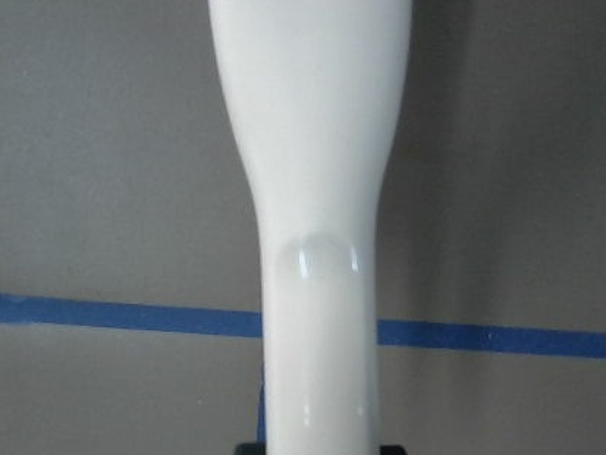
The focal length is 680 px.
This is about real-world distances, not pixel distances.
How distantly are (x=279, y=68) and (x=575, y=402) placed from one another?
17.7cm

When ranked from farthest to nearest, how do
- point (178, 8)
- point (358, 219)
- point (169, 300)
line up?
point (169, 300)
point (178, 8)
point (358, 219)

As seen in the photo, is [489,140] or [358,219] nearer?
[358,219]

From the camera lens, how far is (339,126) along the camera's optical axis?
13.0 cm

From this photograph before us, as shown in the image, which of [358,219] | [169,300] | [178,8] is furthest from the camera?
[169,300]

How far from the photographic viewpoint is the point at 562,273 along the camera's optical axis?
0.224 m

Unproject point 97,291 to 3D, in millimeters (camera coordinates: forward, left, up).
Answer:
(222, 68, -21)

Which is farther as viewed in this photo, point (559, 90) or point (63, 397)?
point (63, 397)

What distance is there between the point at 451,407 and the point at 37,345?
0.478ft

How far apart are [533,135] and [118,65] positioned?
0.125 m

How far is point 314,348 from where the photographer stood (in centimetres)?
13.2

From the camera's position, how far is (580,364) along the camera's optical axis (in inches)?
9.31

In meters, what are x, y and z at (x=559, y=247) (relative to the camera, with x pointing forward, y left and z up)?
(0.220, -0.082, -0.006)

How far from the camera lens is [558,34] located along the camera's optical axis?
7.73 inches

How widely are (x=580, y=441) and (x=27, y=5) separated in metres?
0.234

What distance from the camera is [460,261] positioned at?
0.221m

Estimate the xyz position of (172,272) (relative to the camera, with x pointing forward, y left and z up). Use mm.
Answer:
(220, 43, -15)

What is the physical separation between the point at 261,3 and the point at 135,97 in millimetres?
83

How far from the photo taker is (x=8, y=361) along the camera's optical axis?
23.1cm

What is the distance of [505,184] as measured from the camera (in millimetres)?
212

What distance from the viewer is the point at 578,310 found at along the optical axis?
229mm

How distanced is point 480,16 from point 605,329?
0.372 ft
